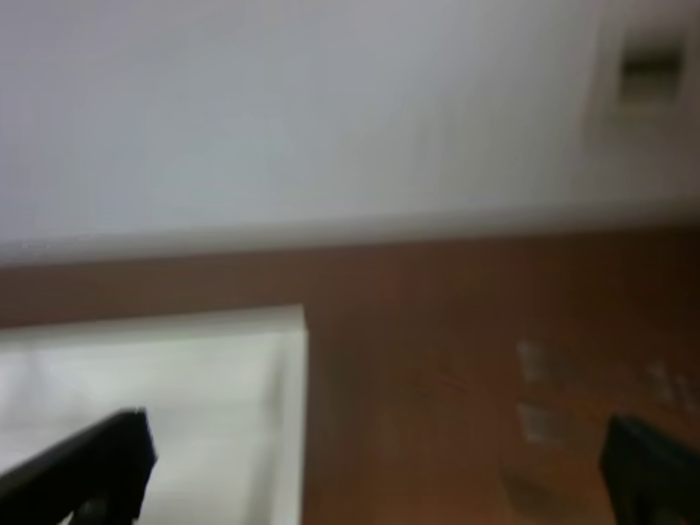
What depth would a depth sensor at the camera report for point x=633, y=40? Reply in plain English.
The depth of point x=633, y=40 is 22.2in.
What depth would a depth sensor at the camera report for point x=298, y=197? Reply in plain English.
The depth of point x=298, y=197 is 26.5in.
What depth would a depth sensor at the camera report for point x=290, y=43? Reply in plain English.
The depth of point x=290, y=43 is 22.0in.
